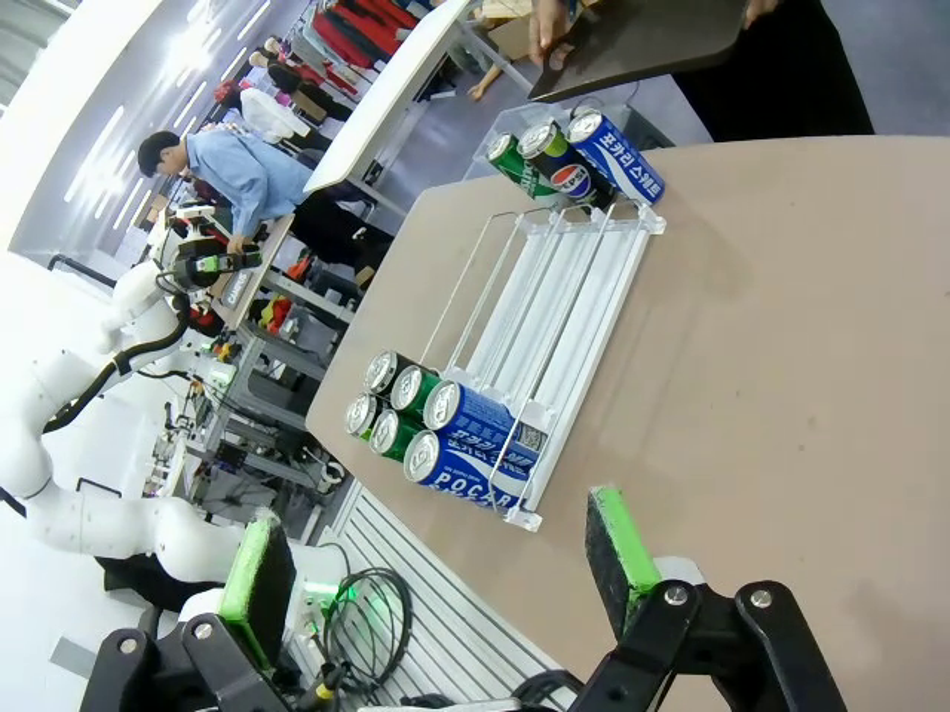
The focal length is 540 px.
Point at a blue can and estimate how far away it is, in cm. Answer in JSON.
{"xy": [460, 414], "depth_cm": 50.4}
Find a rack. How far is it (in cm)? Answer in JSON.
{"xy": [532, 341], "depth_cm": 67.4}
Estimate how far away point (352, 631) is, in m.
0.939
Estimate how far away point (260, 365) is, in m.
3.074
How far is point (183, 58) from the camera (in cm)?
438.0
